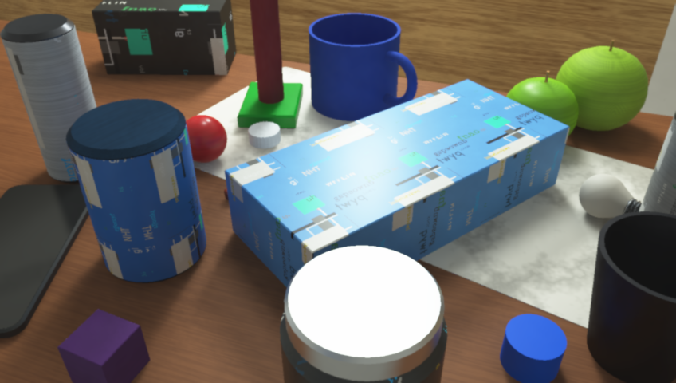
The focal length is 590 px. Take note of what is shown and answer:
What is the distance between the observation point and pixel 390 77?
594 millimetres

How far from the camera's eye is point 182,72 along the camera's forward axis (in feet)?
2.278

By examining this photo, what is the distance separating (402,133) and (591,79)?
0.662 ft

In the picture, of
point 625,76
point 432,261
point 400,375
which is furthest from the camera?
point 625,76

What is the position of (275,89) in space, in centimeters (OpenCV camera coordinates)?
(-6.3, -10.2, 59.6)

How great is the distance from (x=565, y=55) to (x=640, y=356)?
722mm

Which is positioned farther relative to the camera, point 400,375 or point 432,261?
point 432,261

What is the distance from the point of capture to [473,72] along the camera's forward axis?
1.018 metres

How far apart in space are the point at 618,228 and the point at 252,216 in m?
0.235

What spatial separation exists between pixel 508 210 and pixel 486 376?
0.167 meters

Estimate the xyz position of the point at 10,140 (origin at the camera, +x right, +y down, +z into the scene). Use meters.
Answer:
(-0.318, -0.050, 0.578)

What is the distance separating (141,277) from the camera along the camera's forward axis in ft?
1.341

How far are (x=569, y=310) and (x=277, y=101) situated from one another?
34.6cm

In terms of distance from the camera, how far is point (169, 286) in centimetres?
41.5

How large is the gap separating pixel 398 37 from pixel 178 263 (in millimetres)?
312

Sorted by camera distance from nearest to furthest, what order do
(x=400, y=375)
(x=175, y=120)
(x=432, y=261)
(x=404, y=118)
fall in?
(x=400, y=375), (x=175, y=120), (x=432, y=261), (x=404, y=118)

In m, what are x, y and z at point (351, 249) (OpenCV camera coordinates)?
(0.007, 0.029, 0.293)

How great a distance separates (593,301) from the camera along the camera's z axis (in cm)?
34.8

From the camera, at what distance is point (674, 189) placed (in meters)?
0.373

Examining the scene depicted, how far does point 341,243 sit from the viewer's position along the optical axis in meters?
0.370

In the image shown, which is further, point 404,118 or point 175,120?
point 404,118

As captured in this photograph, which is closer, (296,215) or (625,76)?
(296,215)

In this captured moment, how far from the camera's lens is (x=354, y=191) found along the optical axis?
40.7 centimetres
